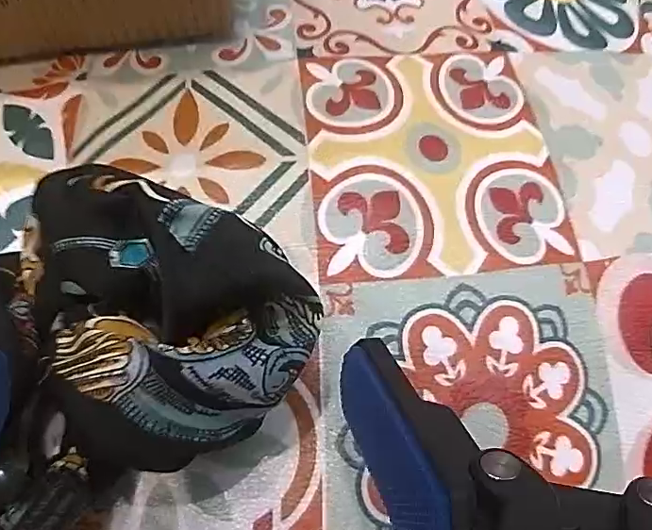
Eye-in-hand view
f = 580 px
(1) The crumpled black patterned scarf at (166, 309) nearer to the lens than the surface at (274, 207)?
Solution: yes
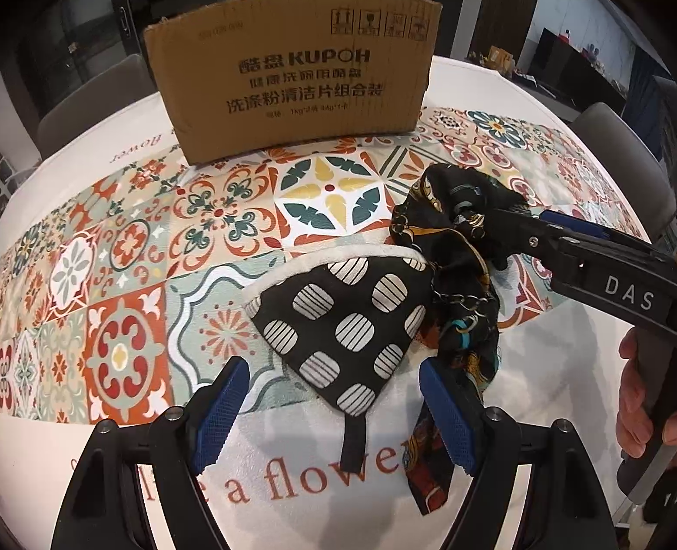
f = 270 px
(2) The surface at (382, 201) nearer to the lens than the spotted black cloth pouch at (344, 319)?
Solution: no
